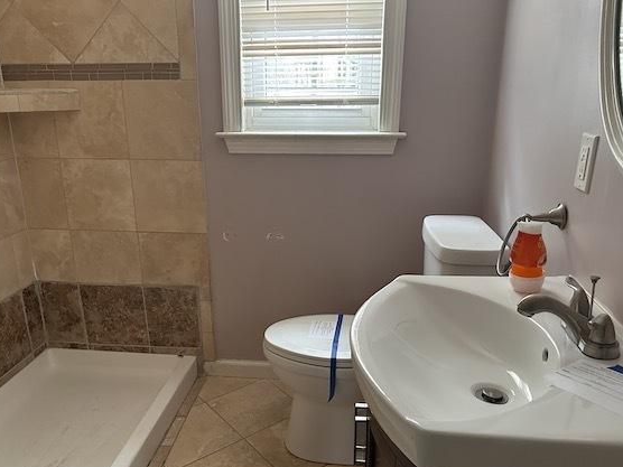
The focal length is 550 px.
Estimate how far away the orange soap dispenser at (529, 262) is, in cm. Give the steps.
Opposite edges: (530, 221), (525, 295)
True size ≈ 16.2 cm
Apparent size = √((530 − 525)² + (295 − 221)²) = 74 px
Distance from the camera = focal length × true size ÷ apparent size = 550 × 16.2 ÷ 74 = 120.4 cm
